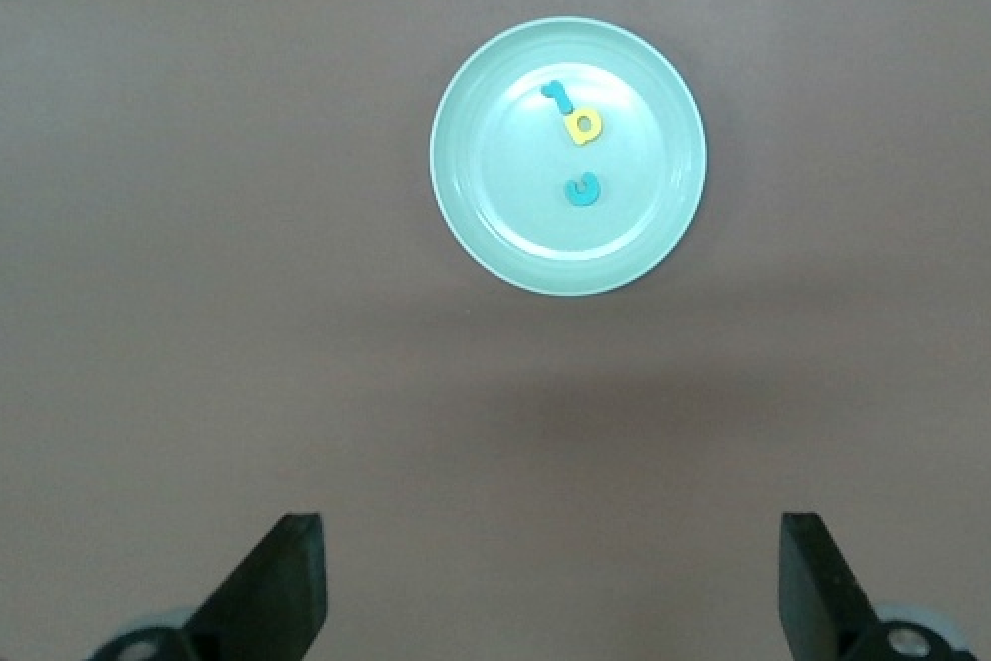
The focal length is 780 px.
Along the approach vector, what's the offset from the TCP to the green plate at 500,210? -> 0.416 m.
What horizontal-and-vertical displacement aligns the gripper with the green plate at 500,210? -> 0.067 m to the left, 0.046 m up.
